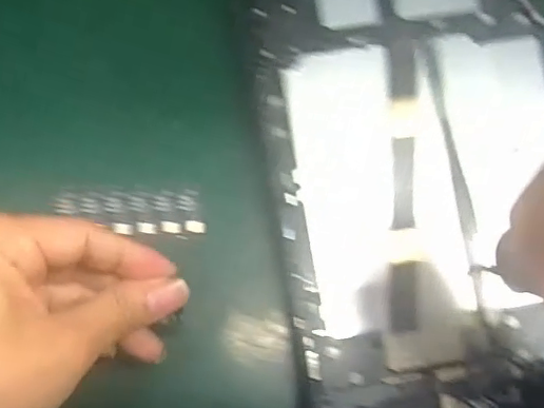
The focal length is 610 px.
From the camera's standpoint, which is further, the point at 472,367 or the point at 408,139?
the point at 408,139

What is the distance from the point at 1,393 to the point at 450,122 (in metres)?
0.237

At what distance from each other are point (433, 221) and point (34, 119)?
273 millimetres

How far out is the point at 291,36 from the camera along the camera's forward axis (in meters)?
0.312

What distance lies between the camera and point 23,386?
0.194m

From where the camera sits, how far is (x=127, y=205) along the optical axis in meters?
0.309

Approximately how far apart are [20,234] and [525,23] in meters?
0.261

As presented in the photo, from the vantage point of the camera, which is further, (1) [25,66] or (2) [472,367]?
(1) [25,66]

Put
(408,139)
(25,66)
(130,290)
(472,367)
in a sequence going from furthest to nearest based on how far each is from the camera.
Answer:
(25,66) → (408,139) → (472,367) → (130,290)

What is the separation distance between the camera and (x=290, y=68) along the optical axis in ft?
1.010

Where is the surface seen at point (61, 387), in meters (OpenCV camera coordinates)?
(-0.074, 0.064, 0.202)

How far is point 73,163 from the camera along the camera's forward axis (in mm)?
421

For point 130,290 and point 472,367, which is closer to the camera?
point 130,290

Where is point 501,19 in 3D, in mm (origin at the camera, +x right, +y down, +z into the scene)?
(113, -89, 326)

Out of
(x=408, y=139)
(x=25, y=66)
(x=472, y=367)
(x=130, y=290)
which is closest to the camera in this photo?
(x=130, y=290)

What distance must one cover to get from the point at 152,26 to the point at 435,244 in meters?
0.230

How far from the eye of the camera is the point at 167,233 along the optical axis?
30.8cm

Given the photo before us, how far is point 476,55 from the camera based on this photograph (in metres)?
0.323

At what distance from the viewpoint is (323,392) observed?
270 mm

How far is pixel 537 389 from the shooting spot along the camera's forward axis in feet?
0.912

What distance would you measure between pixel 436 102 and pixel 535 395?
0.148 m

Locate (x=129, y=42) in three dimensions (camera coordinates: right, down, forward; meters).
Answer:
(-0.094, -0.102, 0.409)

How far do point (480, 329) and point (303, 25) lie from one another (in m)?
0.169
